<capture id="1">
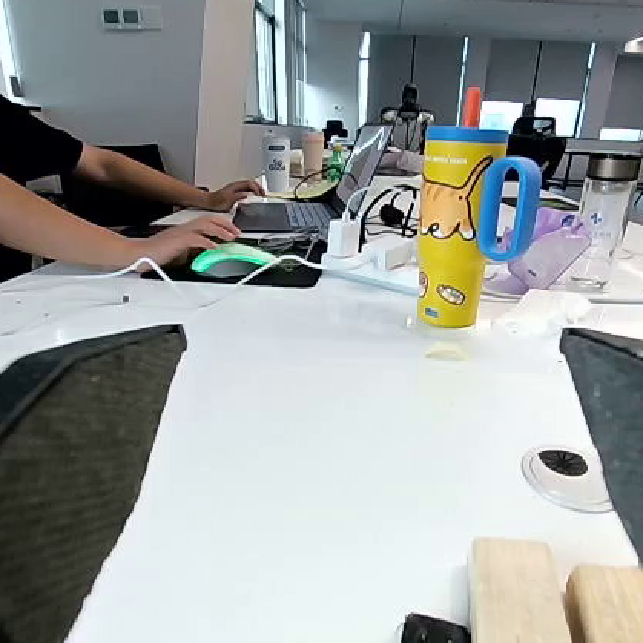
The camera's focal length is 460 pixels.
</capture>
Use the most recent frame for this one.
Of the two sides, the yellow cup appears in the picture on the right.
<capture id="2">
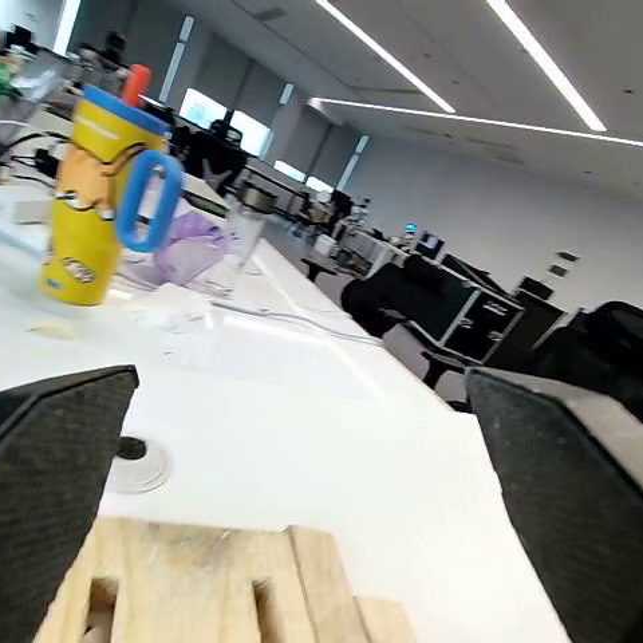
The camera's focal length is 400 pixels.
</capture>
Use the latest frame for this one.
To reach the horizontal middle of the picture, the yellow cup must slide right.
